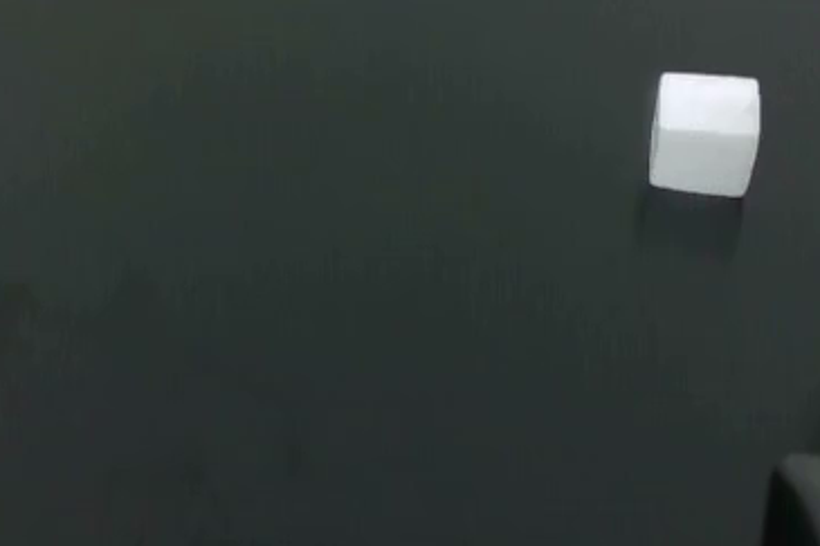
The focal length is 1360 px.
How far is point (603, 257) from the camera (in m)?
0.445
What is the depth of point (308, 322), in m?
0.420
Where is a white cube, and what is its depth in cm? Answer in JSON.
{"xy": [708, 115], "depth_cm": 46.3}
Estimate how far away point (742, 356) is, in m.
0.411
